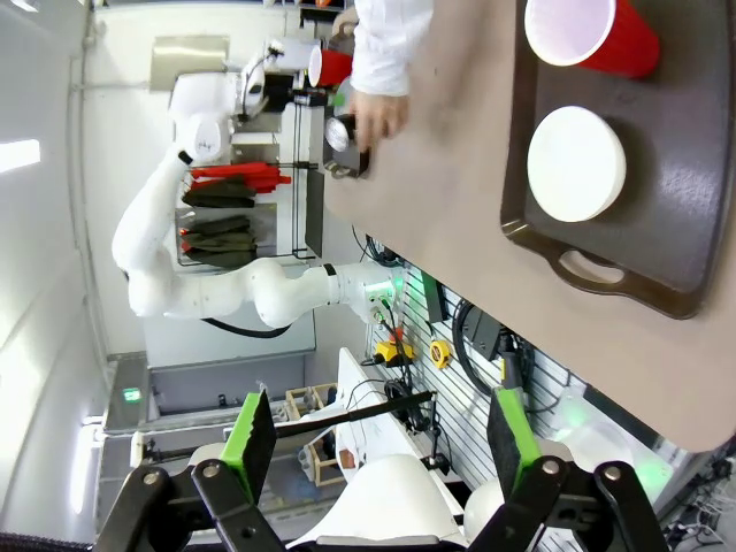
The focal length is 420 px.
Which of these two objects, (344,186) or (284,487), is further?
(284,487)

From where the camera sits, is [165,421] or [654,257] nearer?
[654,257]

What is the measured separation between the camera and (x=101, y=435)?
11.400 ft

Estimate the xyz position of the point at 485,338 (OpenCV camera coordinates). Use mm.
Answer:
(224, 107, 813)

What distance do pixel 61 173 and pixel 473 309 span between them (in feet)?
13.227

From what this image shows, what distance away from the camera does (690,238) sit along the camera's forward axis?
0.298 meters

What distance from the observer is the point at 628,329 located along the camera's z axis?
1.234ft

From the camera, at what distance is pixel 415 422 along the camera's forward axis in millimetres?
1104

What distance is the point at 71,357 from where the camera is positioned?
10.705ft

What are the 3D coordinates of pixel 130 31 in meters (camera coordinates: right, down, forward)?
(-2.417, -2.520, 3.088)

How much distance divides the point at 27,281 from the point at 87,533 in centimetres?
239.4

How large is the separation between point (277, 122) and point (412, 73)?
11.803ft

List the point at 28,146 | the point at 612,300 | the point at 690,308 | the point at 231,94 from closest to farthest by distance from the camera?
the point at 690,308 < the point at 612,300 < the point at 231,94 < the point at 28,146

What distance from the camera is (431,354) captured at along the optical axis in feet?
3.321

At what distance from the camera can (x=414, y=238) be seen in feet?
2.567

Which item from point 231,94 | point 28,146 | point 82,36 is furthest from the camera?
point 82,36

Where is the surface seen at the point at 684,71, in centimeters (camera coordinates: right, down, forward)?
(28.2, -19.4, 26.6)

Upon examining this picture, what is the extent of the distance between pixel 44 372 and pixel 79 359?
78.9 centimetres

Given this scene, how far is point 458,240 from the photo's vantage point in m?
0.649

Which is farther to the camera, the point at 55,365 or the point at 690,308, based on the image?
the point at 55,365

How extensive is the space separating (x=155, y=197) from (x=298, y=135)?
354.5cm

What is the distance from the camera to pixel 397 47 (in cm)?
48.1

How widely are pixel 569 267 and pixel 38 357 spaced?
3749mm
